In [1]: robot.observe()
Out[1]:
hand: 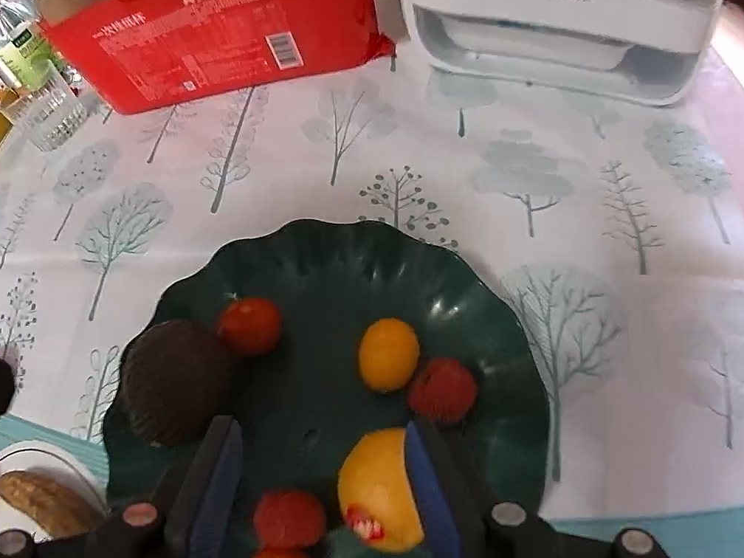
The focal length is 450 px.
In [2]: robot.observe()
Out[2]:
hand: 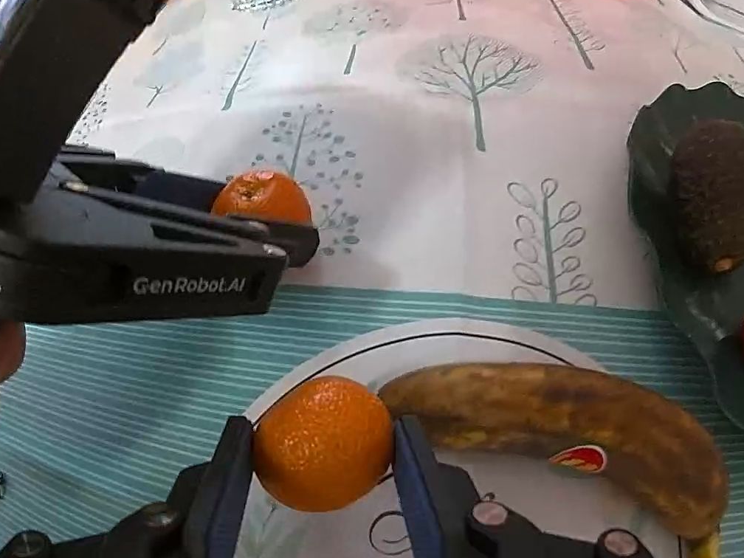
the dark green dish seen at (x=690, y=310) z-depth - 13.5cm
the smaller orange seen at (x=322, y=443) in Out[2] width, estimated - 3.9cm
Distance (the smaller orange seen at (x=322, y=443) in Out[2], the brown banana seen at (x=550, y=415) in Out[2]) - 7.3cm
